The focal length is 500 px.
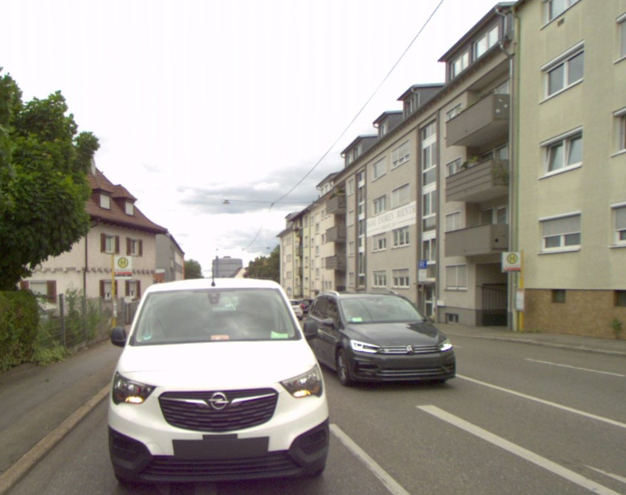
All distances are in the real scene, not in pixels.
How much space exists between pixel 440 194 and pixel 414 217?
376cm

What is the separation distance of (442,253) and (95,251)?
19.9 m

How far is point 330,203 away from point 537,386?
4161cm

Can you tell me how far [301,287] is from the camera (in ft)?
223

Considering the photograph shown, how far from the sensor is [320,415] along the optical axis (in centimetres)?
379

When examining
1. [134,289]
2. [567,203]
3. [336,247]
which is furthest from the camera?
[336,247]

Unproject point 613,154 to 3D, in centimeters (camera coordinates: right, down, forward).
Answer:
(919, -278, 1838)

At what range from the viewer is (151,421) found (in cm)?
324

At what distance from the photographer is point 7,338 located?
813 centimetres

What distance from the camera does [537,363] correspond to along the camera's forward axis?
13326 mm

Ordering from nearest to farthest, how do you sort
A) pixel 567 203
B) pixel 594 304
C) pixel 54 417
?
pixel 54 417
pixel 594 304
pixel 567 203

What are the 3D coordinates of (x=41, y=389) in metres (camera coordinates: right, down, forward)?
(-4.88, 2.52, 7.98)

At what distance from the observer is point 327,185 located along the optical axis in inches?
2297

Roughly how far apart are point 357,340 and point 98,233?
24310mm

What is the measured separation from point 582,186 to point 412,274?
14.9 metres

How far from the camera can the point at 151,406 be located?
3.31 m

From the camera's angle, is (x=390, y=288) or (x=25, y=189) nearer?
(x=25, y=189)

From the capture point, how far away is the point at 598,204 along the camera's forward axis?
18.8 m

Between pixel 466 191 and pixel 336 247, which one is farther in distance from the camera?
pixel 336 247

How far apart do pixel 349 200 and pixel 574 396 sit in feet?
131

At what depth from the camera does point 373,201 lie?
135ft

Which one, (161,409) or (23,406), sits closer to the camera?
(161,409)

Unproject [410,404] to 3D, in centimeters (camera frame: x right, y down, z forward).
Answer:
(138, 238, 771)
